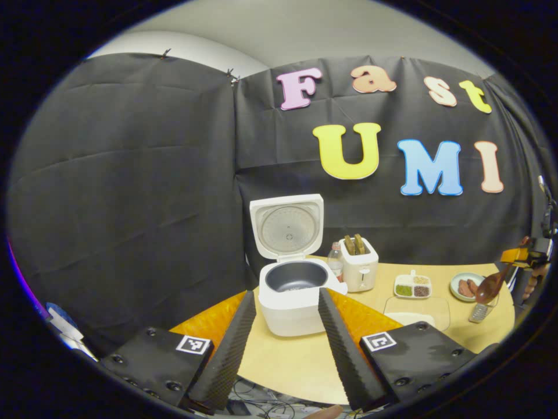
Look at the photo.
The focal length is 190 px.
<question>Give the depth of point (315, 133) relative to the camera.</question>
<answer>93.5 cm</answer>
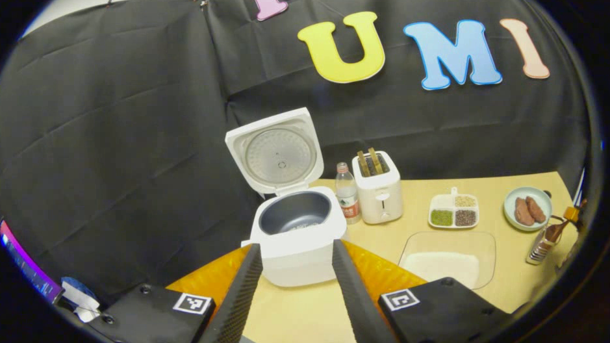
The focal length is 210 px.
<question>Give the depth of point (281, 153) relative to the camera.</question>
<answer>62.5 cm</answer>
